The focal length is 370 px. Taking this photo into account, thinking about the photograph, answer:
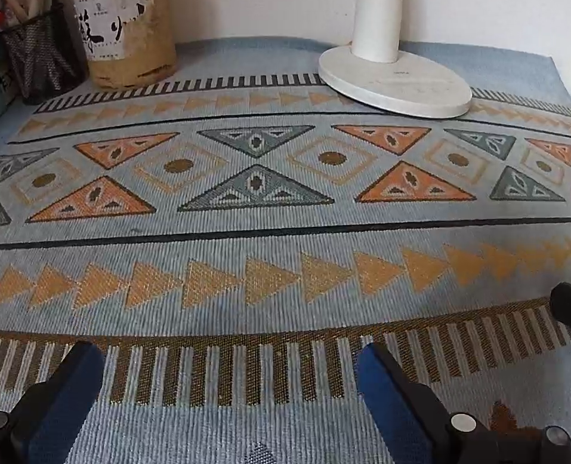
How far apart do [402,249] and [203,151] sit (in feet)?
0.47

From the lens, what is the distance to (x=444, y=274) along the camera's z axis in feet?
0.57

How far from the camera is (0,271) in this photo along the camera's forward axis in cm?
15.7

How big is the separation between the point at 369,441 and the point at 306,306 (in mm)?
64

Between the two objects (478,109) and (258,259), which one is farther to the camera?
(478,109)

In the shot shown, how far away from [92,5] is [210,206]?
0.776 ft

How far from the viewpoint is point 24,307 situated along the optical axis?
0.14 m

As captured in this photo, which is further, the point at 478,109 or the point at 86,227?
the point at 478,109

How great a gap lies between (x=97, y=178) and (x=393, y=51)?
0.31 m

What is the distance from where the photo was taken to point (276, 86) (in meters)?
0.32

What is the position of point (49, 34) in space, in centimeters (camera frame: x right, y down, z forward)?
(-23.5, -21.3, 28.3)

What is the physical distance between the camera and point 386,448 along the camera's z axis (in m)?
0.11

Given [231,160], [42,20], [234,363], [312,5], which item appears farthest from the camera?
[312,5]

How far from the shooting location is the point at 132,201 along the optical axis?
0.20 meters

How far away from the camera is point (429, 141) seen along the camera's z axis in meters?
0.26

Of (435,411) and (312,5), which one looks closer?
(435,411)

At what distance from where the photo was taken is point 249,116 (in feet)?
0.91

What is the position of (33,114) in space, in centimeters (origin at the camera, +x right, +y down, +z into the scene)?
(-24.9, -12.4, 29.3)

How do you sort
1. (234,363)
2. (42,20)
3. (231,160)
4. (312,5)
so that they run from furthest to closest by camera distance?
(312,5), (42,20), (231,160), (234,363)

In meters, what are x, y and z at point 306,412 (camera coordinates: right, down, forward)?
(0.010, 0.066, 0.123)

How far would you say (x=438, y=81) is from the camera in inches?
12.55

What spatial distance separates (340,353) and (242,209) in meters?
0.10

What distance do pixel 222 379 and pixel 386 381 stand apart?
6.6 cm
